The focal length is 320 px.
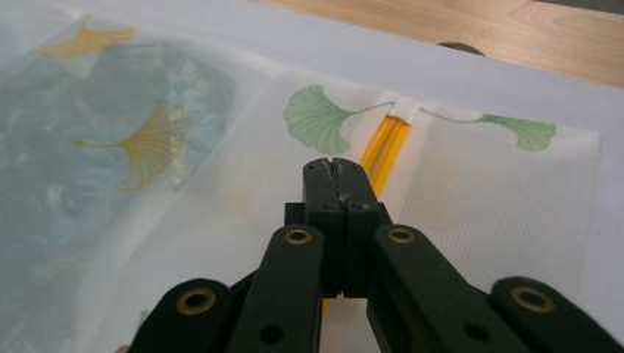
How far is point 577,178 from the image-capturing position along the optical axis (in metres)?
0.149

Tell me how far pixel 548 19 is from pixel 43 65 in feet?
1.123

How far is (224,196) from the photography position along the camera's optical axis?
16.4 cm

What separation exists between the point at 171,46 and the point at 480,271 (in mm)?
223

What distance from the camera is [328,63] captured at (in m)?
0.200

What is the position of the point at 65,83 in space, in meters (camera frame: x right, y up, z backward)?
(-0.150, 0.057, -0.194)

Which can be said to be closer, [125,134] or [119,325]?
[119,325]

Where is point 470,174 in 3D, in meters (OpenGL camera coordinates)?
(0.078, 0.001, -0.156)

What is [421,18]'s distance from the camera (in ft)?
0.786

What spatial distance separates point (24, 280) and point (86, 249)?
0.026m

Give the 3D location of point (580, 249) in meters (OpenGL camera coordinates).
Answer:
(0.115, -0.031, -0.135)

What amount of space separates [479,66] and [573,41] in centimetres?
8.7

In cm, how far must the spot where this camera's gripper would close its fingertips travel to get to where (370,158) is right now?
6.0

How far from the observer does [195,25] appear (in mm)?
229

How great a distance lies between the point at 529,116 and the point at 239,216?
0.159m

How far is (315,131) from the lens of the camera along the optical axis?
177 millimetres

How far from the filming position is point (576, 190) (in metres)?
0.146

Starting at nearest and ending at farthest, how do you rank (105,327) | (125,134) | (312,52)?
1. (105,327)
2. (125,134)
3. (312,52)

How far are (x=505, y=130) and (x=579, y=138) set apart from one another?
0.034 metres

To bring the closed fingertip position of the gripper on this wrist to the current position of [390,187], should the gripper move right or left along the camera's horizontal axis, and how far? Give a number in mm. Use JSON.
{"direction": "right", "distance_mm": 30}

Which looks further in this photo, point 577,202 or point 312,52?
point 312,52

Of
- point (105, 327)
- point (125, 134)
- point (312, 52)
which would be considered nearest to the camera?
point (105, 327)

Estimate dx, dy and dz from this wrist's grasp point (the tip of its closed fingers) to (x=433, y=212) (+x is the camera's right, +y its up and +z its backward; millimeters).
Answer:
(48, -11, -37)

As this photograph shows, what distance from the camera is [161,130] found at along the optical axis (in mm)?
176

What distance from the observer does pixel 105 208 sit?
15.9 centimetres

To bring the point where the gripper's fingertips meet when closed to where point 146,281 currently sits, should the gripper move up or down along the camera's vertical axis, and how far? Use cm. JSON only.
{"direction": "down", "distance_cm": 4.2}
